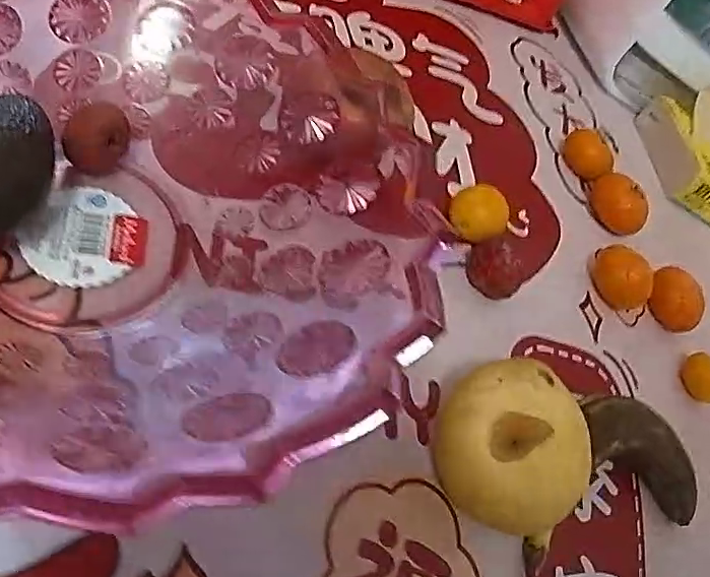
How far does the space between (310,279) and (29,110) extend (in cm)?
13.4

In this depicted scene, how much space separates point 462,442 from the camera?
0.795 ft

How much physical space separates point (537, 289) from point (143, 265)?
22.4cm

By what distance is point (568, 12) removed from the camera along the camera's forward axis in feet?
1.939

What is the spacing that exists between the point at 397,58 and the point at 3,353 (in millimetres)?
337

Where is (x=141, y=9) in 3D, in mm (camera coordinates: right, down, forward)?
(-93, -145, 280)

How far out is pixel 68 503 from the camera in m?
0.136

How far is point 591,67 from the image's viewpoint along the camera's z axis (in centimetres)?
57.4

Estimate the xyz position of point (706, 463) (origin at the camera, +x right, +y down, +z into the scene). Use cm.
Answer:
(25.0, 9.6, 37.3)

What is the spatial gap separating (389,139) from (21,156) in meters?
0.149

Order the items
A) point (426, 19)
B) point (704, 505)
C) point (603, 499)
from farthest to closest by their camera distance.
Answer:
point (426, 19), point (704, 505), point (603, 499)

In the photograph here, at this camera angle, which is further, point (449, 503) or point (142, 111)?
point (142, 111)

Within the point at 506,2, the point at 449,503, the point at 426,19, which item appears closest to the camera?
the point at 449,503

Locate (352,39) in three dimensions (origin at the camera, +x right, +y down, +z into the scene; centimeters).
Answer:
(0.9, -17.7, 42.1)

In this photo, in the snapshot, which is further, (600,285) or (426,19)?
(426,19)

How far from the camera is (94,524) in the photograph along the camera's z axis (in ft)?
0.447

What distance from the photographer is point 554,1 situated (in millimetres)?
536

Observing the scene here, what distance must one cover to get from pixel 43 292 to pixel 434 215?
16.0 centimetres

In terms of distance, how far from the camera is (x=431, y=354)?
301 mm

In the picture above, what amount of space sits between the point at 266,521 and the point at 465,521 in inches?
3.72

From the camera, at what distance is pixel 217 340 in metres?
0.234

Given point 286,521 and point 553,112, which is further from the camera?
point 553,112

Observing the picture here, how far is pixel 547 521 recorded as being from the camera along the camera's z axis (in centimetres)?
23.8
